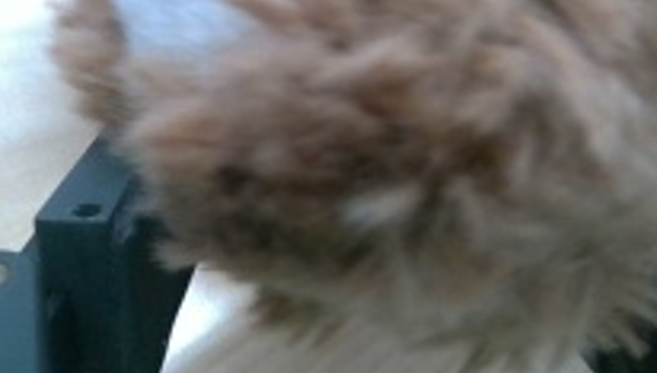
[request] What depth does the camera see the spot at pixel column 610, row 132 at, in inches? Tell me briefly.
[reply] It's about 3 inches away.
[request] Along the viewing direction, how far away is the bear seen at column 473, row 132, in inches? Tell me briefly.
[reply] Roughly 3 inches from the viewpoint.
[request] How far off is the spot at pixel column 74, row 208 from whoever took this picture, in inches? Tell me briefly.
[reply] Roughly 3 inches.
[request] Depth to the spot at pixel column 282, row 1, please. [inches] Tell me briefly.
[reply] Maybe 3 inches.
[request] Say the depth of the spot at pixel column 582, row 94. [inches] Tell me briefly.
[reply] About 3 inches from the camera.
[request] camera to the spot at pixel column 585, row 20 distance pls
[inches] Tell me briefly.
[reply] It's 3 inches away.
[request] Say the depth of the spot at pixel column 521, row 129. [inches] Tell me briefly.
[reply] Roughly 3 inches from the viewpoint.
